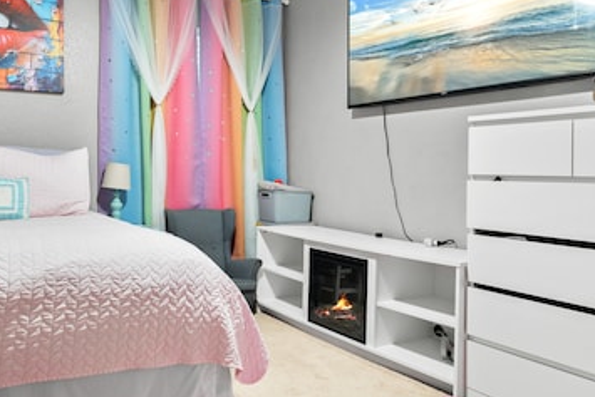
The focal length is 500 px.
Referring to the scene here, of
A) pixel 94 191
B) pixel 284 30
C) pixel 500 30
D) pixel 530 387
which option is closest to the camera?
pixel 530 387

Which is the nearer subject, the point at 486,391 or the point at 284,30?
the point at 486,391

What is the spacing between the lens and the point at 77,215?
8.81ft

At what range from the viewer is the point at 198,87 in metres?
3.60

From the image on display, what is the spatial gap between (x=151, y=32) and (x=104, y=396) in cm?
256

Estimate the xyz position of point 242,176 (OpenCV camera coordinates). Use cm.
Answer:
(-45, -18, 386)

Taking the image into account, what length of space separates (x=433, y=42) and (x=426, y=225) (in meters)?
1.03

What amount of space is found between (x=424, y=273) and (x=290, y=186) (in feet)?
4.25

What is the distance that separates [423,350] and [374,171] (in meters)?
1.12

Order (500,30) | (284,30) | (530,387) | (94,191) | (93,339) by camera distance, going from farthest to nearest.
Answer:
1. (284,30)
2. (94,191)
3. (500,30)
4. (530,387)
5. (93,339)

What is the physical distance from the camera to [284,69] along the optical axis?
4096 millimetres

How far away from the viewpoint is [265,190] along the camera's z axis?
3.72m

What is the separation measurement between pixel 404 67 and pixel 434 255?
1.14 metres

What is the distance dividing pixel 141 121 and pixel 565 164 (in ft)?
8.24

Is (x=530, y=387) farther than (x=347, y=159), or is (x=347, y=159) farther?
(x=347, y=159)

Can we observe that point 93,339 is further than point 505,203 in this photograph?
No

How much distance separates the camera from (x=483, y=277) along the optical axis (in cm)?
225

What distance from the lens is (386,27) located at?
3.11m

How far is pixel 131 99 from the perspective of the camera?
10.9 ft

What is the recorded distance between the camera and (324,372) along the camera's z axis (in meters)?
2.63

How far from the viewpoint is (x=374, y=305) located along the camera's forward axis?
2.77m

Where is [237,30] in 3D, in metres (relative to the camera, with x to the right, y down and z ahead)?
(-0.47, -1.30, 3.73)

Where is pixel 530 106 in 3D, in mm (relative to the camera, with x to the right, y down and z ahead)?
(1088, -452, 2552)
